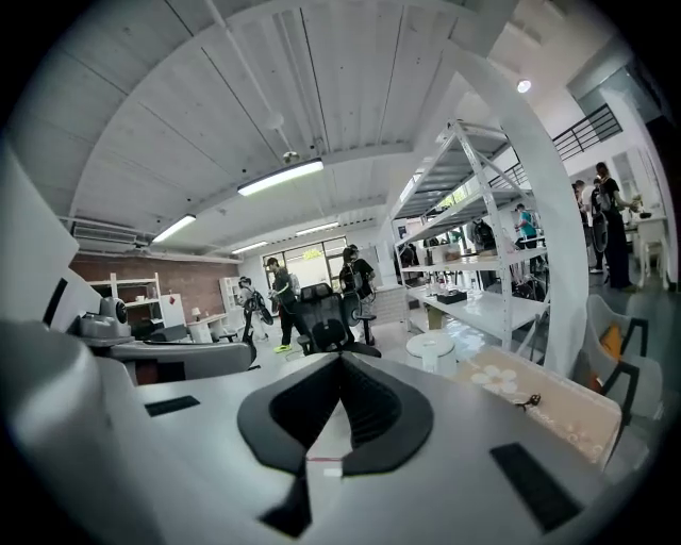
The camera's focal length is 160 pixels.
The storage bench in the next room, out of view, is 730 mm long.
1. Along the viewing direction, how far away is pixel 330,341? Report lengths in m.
About 1.50 m.
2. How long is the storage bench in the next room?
730 mm
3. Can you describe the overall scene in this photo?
This is a fisheye view of a bright indoor workspace with a white ceiling and strip lights. Several people stand in the background, some wearing gear on their backs, among shelving, chairs and tables. A pale surface with a black, padded-looking split ring fills the foreground.
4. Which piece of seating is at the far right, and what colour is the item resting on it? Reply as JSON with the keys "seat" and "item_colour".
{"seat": "armchair", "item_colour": "orange"}
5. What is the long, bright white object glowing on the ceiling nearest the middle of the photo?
It is a tube-style ceiling light fixture.
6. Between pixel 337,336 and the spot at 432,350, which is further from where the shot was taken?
Pixel 337,336.
